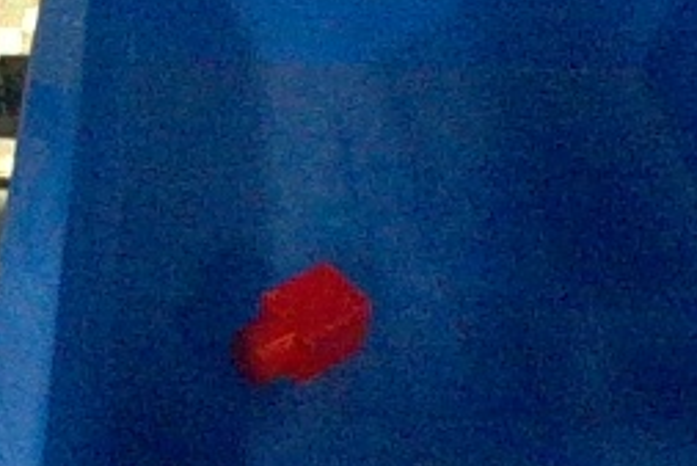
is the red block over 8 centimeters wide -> no
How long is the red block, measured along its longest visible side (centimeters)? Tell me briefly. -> Physically, the red block is about 6.4 centimeters in length.
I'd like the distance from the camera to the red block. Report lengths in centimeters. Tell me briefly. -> Along the camera's viewing axis, the red block is 46.7 centimeters out.
